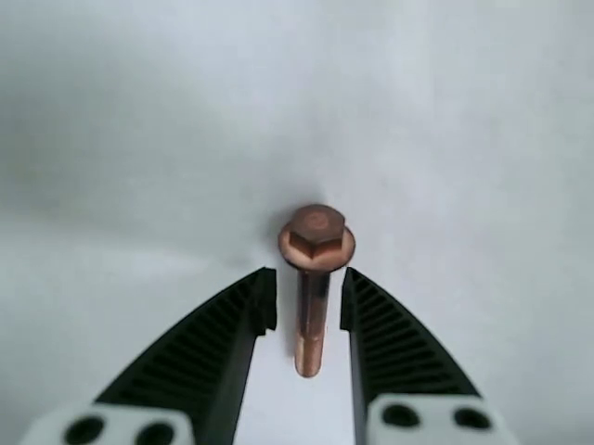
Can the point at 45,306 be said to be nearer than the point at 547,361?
Yes

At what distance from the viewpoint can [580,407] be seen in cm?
21.8

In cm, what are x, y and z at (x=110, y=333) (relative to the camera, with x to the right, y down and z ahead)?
(-7.8, 4.7, 17.7)

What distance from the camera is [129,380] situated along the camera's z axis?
88mm

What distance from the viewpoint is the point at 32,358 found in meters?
0.183

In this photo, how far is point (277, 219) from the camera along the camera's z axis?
153mm

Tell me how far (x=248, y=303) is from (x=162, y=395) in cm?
3.6

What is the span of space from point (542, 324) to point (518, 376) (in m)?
0.035

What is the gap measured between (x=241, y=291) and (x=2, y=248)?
9.7 centimetres

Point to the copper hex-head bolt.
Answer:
(314,277)

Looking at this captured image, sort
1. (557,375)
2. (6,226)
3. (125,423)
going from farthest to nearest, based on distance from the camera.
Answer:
1. (557,375)
2. (6,226)
3. (125,423)

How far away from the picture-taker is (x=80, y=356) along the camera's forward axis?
7.21 inches

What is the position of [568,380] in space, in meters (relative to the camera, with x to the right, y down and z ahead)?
(0.132, 0.078, 0.204)

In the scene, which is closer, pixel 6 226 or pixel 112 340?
pixel 6 226

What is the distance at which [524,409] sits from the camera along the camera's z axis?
0.217 meters

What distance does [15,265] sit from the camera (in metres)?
0.158

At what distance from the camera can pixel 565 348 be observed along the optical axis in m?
0.192

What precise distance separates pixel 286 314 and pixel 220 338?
0.252ft
